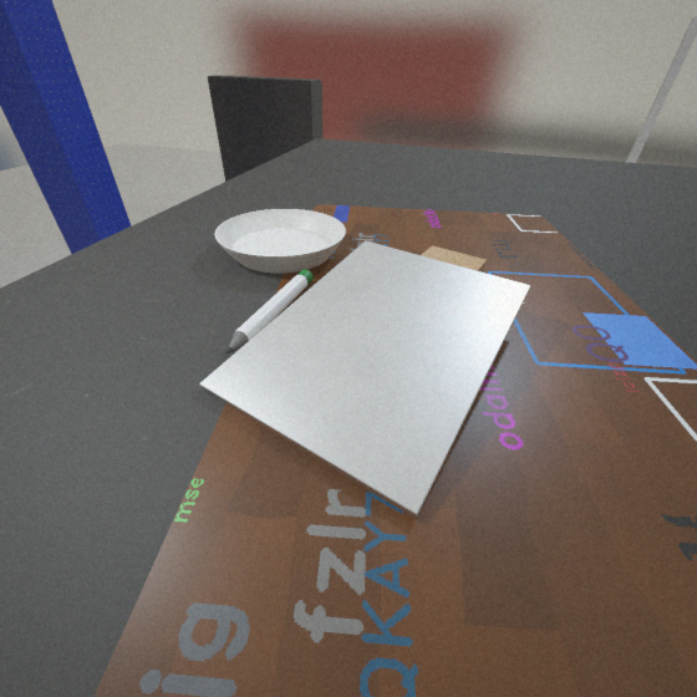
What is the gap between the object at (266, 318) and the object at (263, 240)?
1 centimetre
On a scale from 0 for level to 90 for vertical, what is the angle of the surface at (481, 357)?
8 deg
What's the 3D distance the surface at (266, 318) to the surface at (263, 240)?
17 centimetres
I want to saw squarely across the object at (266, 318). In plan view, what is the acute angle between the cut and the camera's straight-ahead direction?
69 deg
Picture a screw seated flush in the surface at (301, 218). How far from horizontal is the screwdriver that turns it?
31 deg
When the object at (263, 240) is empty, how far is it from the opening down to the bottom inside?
2 centimetres
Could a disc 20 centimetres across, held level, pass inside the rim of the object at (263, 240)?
No
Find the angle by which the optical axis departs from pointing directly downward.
51 deg
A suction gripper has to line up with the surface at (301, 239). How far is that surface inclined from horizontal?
0 deg
